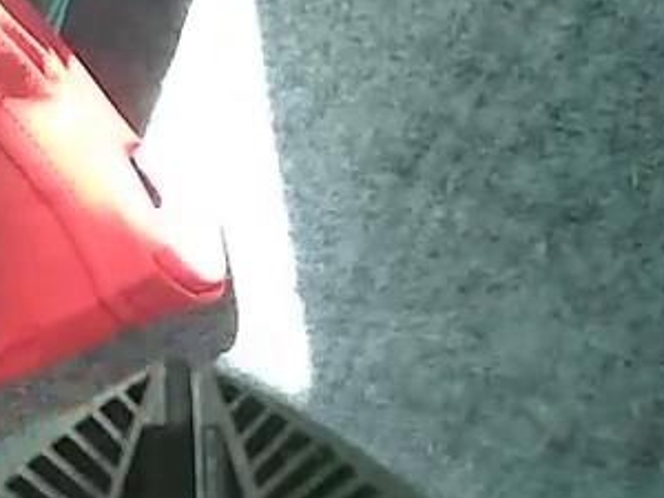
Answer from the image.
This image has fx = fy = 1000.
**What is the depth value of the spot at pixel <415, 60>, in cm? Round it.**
26 centimetres

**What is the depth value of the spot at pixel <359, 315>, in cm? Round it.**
26 centimetres

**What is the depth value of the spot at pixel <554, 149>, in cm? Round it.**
26 centimetres

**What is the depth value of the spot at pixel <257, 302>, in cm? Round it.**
26 centimetres

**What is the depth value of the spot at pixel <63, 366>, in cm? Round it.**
26 centimetres

